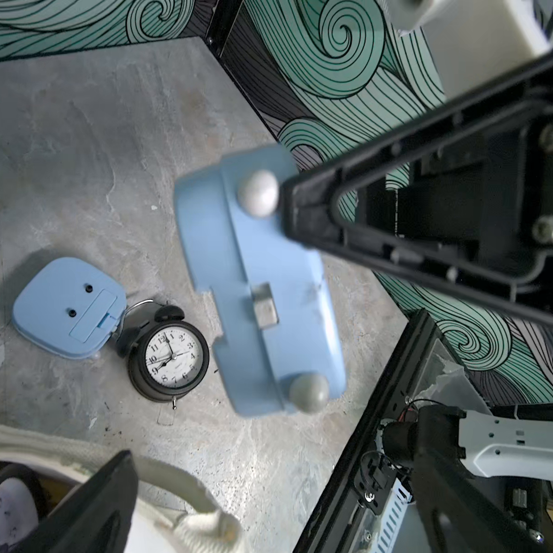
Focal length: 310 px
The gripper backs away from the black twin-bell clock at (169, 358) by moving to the right.
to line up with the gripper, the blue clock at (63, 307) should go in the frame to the right.
